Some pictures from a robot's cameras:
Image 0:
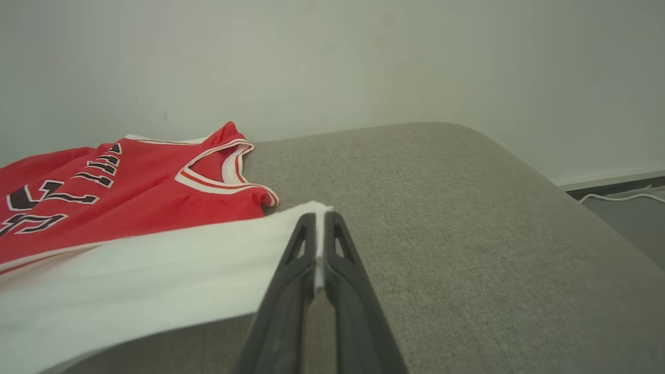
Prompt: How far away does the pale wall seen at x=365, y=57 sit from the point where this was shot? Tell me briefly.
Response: Roughly 45.3 cm from the viewpoint.

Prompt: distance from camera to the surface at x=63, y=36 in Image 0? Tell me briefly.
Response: Depth: 37.5 cm.

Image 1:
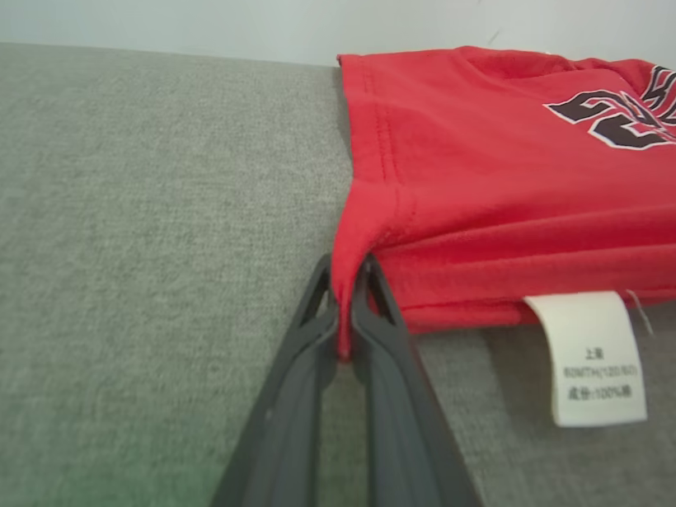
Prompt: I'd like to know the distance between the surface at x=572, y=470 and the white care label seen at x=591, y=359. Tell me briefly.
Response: Roughly 2.7 cm in a straight line.

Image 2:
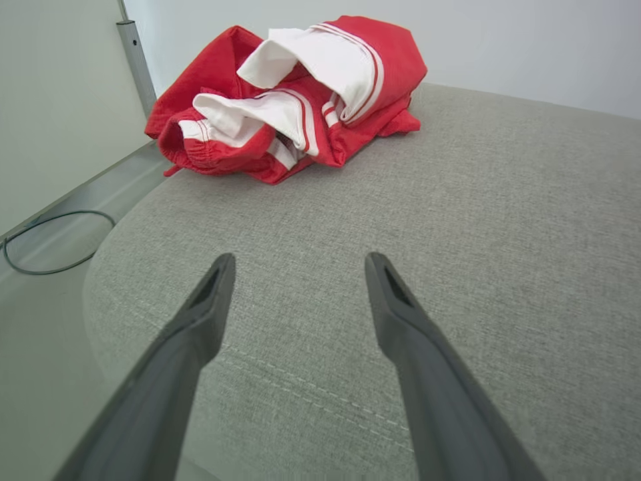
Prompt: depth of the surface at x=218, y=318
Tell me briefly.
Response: Roughly 8.4 cm.

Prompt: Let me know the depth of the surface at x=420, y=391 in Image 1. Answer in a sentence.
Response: It's roughly 6.7 cm from the lens.

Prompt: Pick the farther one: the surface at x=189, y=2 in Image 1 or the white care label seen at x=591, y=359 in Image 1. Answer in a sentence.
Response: The surface at x=189, y=2 in Image 1 is farther.

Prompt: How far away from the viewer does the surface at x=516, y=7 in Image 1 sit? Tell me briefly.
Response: Approximately 41.9 cm.

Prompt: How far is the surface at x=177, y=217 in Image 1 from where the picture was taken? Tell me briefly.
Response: Depth: 13.3 cm.

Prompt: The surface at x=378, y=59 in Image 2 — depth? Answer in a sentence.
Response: That's 26.1 cm.

